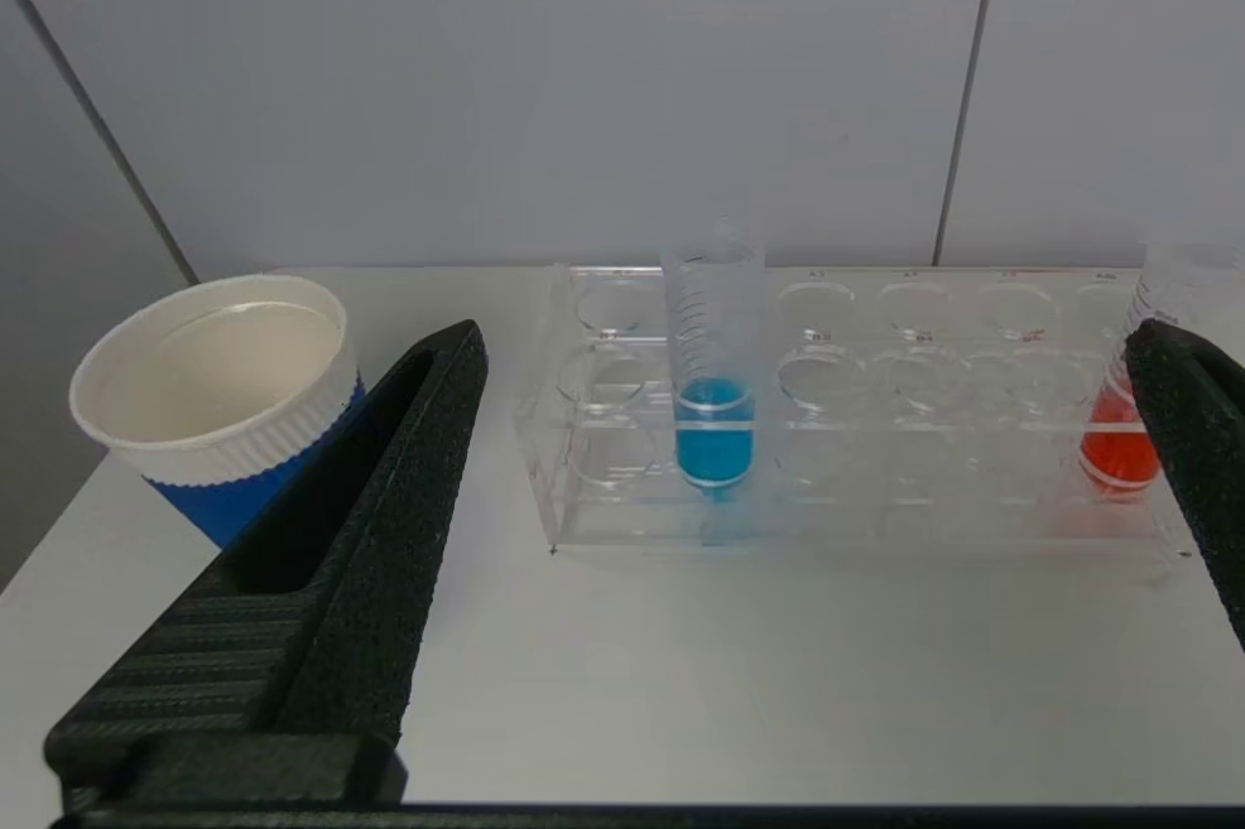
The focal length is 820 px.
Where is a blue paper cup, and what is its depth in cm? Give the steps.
Location: (217, 385)
Endpoints: (139, 472), (307, 282)
Apparent size = sqrt((307 - 139)**2 + (472 - 282)**2) = 254 px
Real size ~ 8.7 cm
Distance from the camera = focal length * real size / apparent size = 820 * 8.7 / 254 = 28.1 cm
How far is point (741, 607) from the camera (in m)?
0.298
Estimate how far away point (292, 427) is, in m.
0.251
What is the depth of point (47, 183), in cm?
42.2
